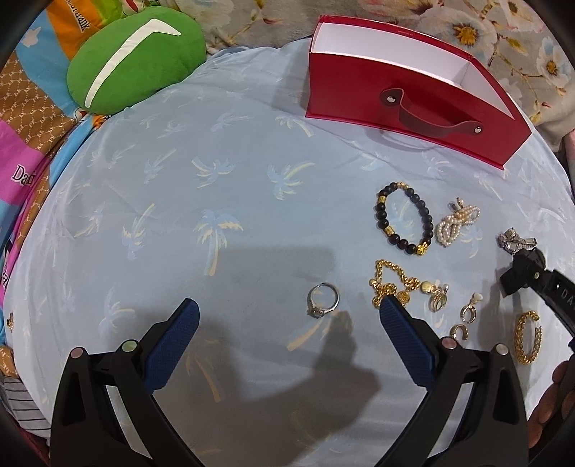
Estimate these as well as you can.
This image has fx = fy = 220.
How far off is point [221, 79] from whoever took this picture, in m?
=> about 0.328 m
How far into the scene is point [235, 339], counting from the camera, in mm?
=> about 133 mm
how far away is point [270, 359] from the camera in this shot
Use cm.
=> about 12.6 cm
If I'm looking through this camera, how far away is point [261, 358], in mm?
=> about 126 mm
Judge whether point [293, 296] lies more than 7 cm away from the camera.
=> yes
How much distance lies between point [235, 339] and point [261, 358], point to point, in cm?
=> about 2.1 cm
